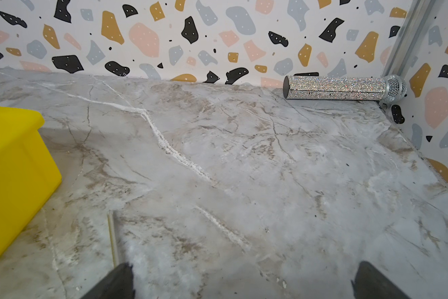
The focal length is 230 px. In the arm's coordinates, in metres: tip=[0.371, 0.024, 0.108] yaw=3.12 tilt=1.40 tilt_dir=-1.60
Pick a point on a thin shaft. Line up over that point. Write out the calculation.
Thin shaft: at (113, 238)
Spot straight below the gripper: below the image
Gap right in the image ≈ -0.105 m
Gap up in the image ≈ 0.068 m
Image right, in the arm's axes = (cos(yaw), sin(yaw)) = (cos(3.12), sin(3.12)) = (-1.000, 0.022)
Image up, in the arm's axes = (-sin(yaw), cos(yaw)) = (-0.022, -1.000)
Move = gap right × image right + gap up × image up = -0.105 × (-1.000, 0.022) + 0.068 × (-0.022, -1.000) = (0.104, -0.070) m
Goal = tip + move = (0.371, 0.024) + (0.104, -0.070) = (0.475, -0.046) m
Distance to move = √(0.104² + (-0.070)²) = 0.125 m
Lined up before the move (within 0.02 m)? 0.125 ≥ 0.02, so no
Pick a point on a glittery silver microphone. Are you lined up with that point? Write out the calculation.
Glittery silver microphone: at (336, 87)
Spot straight below the gripper: below the image
Gap right in the image ≈ 0.171 m
Gap up in the image ≈ 0.335 m
Image right, in the arm's axes = (cos(yaw), sin(yaw)) = (cos(3.12), sin(3.12)) = (-1.000, 0.022)
Image up, in the arm's axes = (-sin(yaw), cos(yaw)) = (-0.022, -1.000)
Move = gap right × image right + gap up × image up = 0.171 × (-1.000, 0.022) + 0.335 × (-0.022, -1.000) = (-0.178, -0.331) m
Goal = tip + move = (0.371, 0.024) + (-0.178, -0.331) = (0.193, -0.307) m
Distance to move = √((-0.178)² + (-0.331)²) = 0.376 m
Lined up (within 0.02 m)? 0.376 ≥ 0.02, so no
